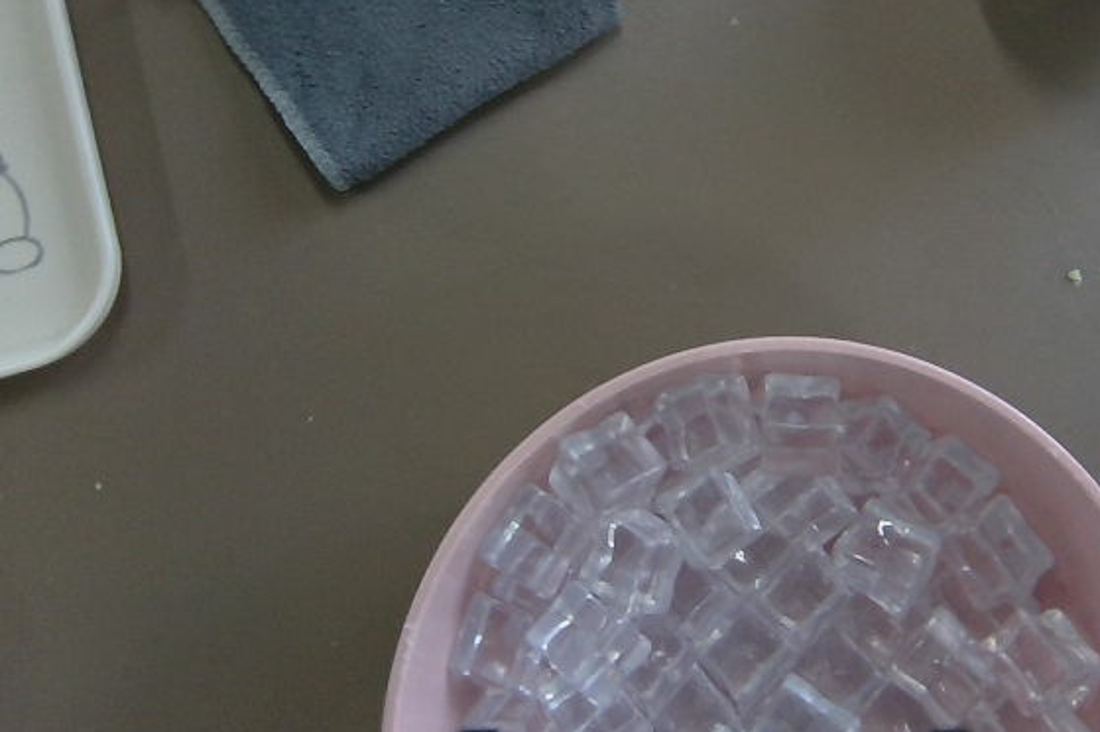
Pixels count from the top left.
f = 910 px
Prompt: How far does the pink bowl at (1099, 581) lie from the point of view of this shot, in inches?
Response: 9.6 inches

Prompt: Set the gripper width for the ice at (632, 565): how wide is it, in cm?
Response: 2.5 centimeters

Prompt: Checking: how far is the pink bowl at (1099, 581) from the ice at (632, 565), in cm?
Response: 12.6 centimeters

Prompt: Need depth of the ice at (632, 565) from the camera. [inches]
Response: 10.2 inches

